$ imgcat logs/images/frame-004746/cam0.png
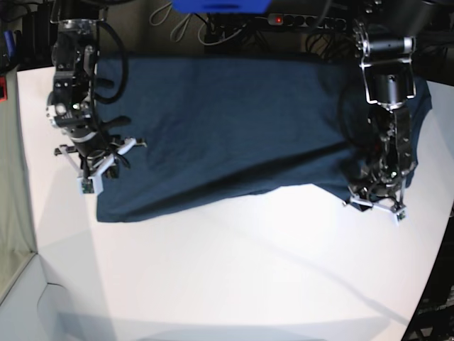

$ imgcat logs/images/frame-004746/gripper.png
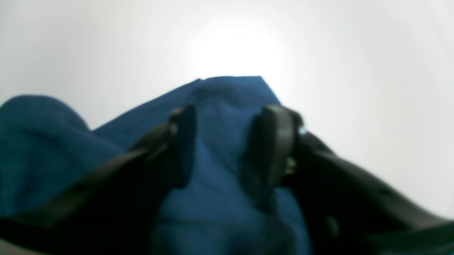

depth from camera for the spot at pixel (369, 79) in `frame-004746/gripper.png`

It's roughly 13.2 cm from the lens.

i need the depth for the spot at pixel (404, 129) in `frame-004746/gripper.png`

It's 13.1 cm away.

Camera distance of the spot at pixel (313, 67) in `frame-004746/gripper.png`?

Maybe 12.9 cm.

